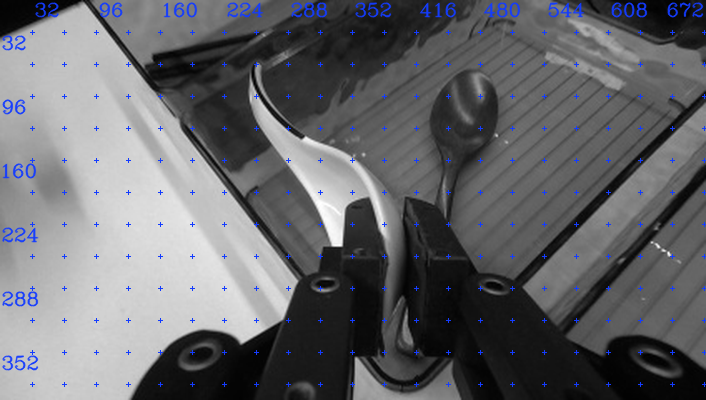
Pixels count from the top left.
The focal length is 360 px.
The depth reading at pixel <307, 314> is 2.4 in.
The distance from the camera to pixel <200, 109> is 7.4 in.
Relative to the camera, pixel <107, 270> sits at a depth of 8.6 in.
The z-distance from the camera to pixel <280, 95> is 8.6 in.
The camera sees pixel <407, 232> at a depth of 3.7 in.
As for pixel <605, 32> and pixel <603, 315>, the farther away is pixel <605, 32>.
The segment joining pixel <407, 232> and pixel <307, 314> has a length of 1.6 in.
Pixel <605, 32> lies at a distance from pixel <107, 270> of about 14.0 in.
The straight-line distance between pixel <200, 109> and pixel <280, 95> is 2.0 in.
